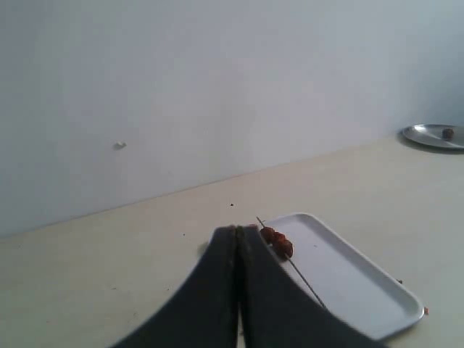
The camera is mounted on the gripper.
the metal skewer located at (262, 222) camera range (cm):
60.4
real distance the metal skewer located at (262, 222) to the white tray located at (358, 293) (cm):
19.4
lens-to-white tray located at (358, 293) distance (cm):
45.4
the white tray located at (358, 293) maximum length (cm):
25.8
